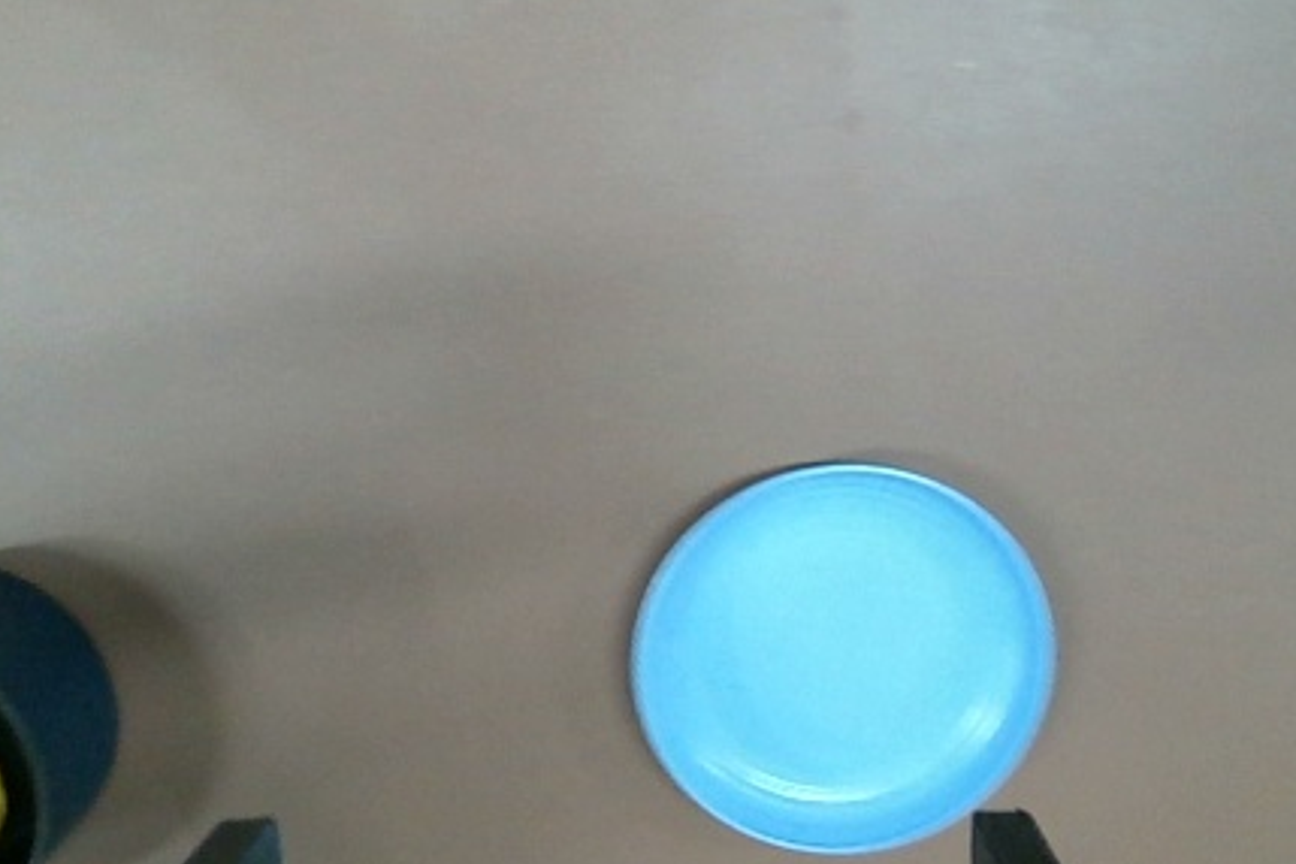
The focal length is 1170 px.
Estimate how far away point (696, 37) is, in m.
0.523
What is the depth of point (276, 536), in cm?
56.9
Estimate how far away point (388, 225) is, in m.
0.539
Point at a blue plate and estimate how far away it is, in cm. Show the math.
Position in the image: (841, 651)
Opposite edges: (632, 657), (1052, 657)
Span in pixels = 1052 - 632 = 420 px
Real span ≈ 20.2 cm
Depth = focal length · real span / span in pixels = 1170 · 20.2 / 420 = 56.3 cm
